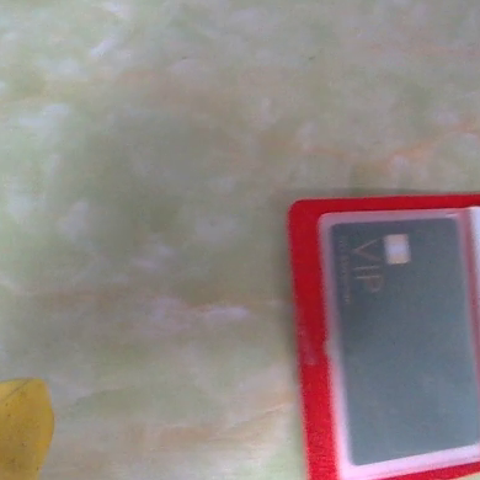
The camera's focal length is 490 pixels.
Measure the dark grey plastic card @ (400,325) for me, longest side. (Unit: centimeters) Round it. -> 9
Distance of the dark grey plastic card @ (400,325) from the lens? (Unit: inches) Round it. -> 7
